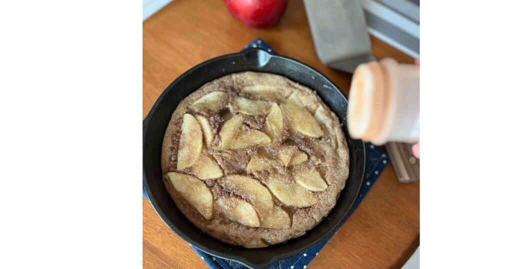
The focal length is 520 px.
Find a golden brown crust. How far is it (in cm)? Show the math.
Position in the image: (238, 159)
Endpoints: (163, 145), (347, 170)
Size in the image = √((347 − 163)² + (170 − 145)²) = 186 px
Physical size ≈ 22.6 cm
Distance = focal length × physical size / size in the image = 520 × 22.6 / 186 = 63.2 cm
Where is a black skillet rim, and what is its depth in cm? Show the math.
Position in the image: (236, 257)
Endpoints: (227, 54), (276, 262)
Size in the image = √((276 − 227)² + (262 − 54)²) = 214 px
Physical size ≈ 23.2 cm
Distance = focal length × physical size / size in the image = 520 × 23.2 / 214 = 56.4 cm
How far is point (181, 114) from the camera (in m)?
0.65
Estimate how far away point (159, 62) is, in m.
0.73
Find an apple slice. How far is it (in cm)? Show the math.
Position in the image: (189, 142)
Endpoints: (186, 167), (193, 116)
Size in the image = √((193 − 186)² + (167 − 116)²) = 51 px
Physical size ≈ 6.3 cm
Distance = focal length × physical size / size in the image = 520 × 6.3 / 51 = 64.2 cm
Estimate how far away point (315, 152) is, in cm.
64.3
